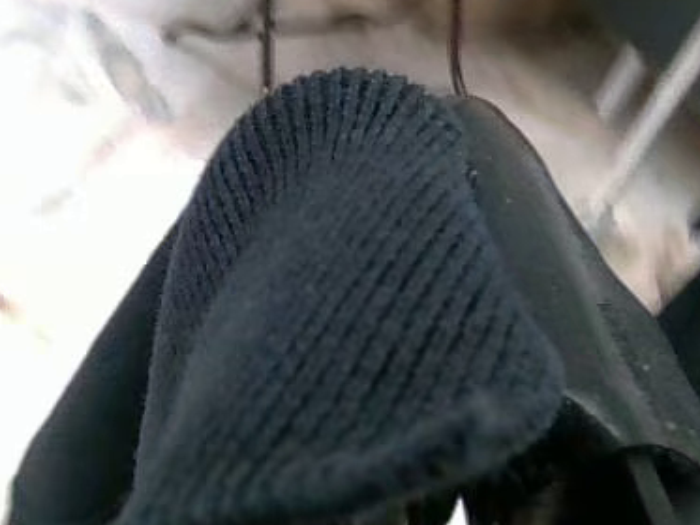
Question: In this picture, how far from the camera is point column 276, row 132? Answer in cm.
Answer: approximately 7 centimeters

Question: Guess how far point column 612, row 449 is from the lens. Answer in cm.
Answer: approximately 7 centimeters

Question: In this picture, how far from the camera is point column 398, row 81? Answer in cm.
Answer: approximately 7 centimeters

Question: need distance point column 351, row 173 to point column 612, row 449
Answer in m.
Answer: approximately 0.04 meters

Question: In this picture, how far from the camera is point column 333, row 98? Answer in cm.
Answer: approximately 6 centimeters

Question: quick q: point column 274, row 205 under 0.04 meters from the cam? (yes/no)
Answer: no

